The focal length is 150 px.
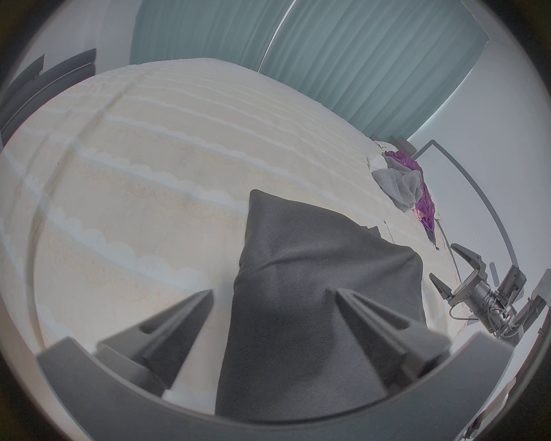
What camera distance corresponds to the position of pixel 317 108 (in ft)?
2.17

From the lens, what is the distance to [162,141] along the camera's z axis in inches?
5.40

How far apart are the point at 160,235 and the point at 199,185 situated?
0.06 m

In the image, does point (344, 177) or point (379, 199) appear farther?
point (379, 199)

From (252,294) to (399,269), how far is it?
0.22 metres

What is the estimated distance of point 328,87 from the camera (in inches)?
39.94

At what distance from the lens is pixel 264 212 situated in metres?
0.13

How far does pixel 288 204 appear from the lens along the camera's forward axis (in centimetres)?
14.1

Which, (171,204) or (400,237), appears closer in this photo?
(171,204)

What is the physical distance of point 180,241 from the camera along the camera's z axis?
99 millimetres

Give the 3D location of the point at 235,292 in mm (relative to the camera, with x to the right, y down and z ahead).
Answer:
(-25, 46, 89)

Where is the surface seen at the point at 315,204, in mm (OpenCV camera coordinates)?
(52, -21, 190)

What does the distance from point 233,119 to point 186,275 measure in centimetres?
25.2

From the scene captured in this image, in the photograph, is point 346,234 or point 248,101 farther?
point 248,101

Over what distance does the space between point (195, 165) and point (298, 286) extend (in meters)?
0.15

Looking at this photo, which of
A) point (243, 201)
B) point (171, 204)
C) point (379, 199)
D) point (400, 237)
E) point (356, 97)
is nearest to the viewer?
point (171, 204)

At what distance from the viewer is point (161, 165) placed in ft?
0.40

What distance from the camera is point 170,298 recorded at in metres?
0.08

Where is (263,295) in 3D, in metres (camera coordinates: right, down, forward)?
(-0.008, 0.047, 0.088)

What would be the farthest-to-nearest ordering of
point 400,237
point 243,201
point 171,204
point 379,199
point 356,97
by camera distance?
point 356,97 > point 379,199 > point 400,237 > point 243,201 > point 171,204

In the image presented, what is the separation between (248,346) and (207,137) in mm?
223

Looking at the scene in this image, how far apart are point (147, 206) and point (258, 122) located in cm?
24.7

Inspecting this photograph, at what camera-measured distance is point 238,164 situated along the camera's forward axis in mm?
168
